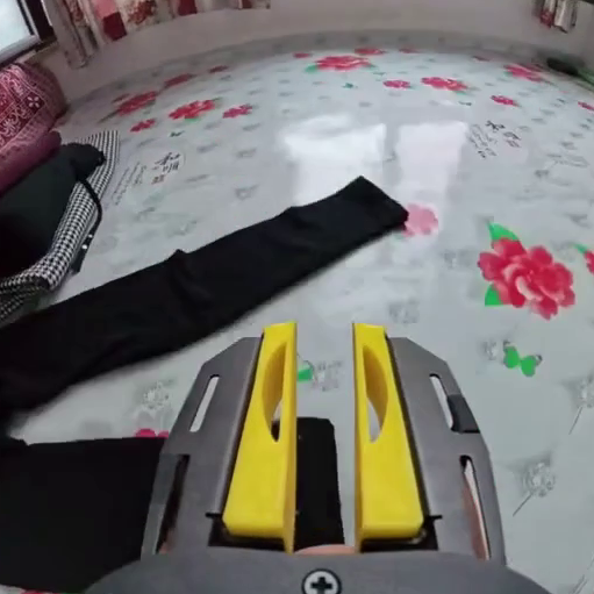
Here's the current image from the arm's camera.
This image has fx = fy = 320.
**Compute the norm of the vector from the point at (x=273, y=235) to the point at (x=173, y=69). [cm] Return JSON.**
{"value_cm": 153.1}

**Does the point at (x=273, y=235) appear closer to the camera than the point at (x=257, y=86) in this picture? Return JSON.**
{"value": true}

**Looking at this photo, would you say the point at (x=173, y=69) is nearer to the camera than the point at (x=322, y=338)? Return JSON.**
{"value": false}

